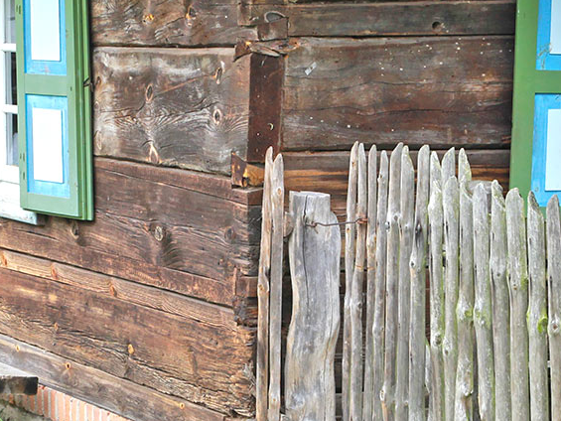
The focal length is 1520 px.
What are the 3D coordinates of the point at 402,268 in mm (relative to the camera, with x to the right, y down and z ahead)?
(426, 202, 5352)

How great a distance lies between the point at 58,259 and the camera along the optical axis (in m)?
6.79

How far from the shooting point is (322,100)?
5654 millimetres

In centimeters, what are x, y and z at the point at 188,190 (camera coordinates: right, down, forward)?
(-36, -8, 587)

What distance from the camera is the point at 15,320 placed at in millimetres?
7191

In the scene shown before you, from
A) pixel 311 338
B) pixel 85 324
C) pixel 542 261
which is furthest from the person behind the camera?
pixel 85 324

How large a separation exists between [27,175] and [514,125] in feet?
7.17

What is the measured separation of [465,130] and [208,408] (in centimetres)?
147

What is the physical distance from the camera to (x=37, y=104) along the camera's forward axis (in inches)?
260

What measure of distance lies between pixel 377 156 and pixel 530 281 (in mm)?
875

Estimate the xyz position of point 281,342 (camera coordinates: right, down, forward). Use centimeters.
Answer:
(0, 48, 564)

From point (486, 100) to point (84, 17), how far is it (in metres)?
1.70

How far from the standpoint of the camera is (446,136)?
5.90 m

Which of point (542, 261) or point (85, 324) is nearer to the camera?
point (542, 261)

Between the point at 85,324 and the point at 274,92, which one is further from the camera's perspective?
the point at 85,324

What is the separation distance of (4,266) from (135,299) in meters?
1.17

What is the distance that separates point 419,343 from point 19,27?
2465mm

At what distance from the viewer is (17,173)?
717cm

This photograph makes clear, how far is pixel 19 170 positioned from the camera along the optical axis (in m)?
6.80

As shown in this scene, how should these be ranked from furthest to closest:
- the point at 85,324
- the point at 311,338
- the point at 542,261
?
the point at 85,324
the point at 311,338
the point at 542,261

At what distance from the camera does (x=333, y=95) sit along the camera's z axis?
18.6ft

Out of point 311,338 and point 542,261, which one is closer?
point 542,261

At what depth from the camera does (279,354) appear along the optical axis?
18.4 ft
